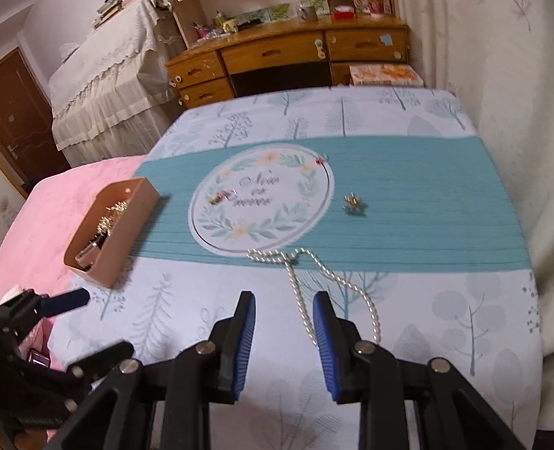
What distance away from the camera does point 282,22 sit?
1.067 metres

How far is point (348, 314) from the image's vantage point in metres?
0.215

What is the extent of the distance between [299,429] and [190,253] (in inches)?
9.25

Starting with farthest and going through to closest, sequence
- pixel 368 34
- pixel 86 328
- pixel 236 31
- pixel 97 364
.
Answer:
pixel 236 31, pixel 368 34, pixel 86 328, pixel 97 364

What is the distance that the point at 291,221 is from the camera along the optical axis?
299 millimetres

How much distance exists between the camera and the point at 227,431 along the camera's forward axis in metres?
0.170

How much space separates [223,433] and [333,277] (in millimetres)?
185

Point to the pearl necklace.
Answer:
(295, 285)

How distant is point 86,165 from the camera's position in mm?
1009

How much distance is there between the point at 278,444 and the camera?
0.509 feet

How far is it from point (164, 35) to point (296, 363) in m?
1.674

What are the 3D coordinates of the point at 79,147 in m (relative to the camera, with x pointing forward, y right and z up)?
(1.625, -1.672, 0.670)

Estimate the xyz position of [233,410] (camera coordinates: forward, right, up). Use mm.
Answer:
(183, -40, -165)

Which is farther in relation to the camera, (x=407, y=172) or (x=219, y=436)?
(x=407, y=172)

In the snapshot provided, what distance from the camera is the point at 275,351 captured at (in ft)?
0.693

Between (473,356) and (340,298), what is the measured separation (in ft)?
0.469

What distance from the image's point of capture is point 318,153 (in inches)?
14.30

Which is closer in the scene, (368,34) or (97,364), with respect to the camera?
(97,364)
